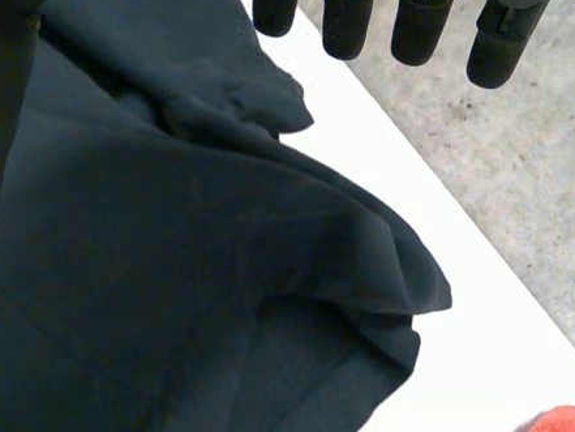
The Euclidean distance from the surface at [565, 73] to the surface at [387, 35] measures 197 millimeters.
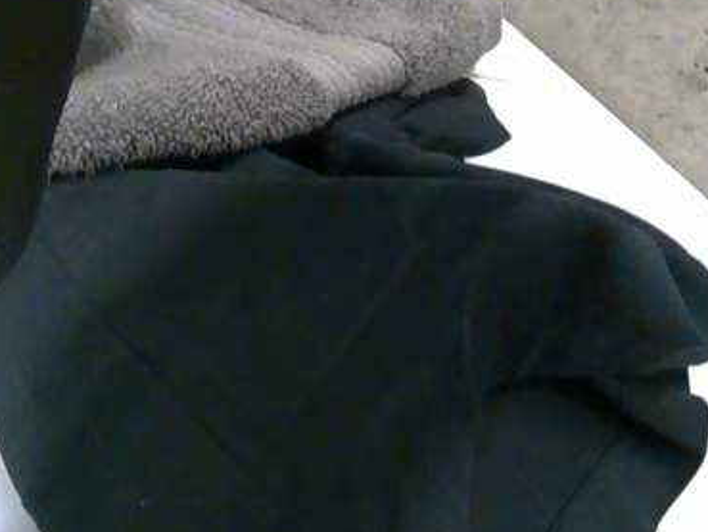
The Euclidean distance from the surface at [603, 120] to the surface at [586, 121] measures 31 millimeters.
